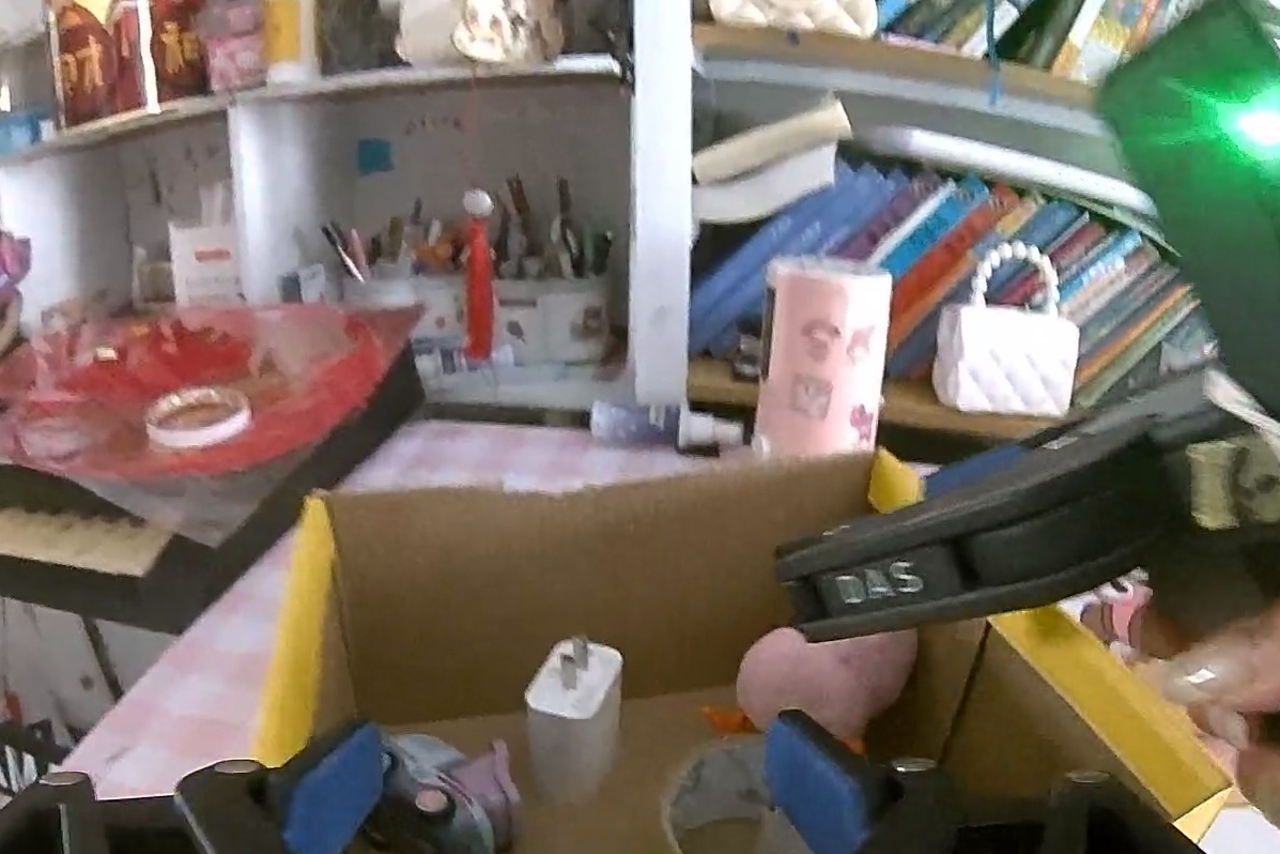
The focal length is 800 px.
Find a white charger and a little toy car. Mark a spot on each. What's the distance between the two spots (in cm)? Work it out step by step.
White charger: pixel (573, 711), depth ≈ 28.4 cm
Little toy car: pixel (437, 812), depth ≈ 24.8 cm
Offset across the image ≈ 5.2 cm
Depth offset = 28.4 − 24.8 = 3.6 cm
Distance = √(offset across the image² + depth offset²) = √(5.2² + 3.6²) = 6.3 cm
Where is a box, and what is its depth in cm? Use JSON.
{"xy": [405, 577], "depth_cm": 30.7}
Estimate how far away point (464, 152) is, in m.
0.837
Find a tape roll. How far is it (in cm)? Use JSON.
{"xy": [737, 844], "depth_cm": 27.1}
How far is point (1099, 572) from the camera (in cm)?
12.7
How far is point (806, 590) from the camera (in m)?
0.177
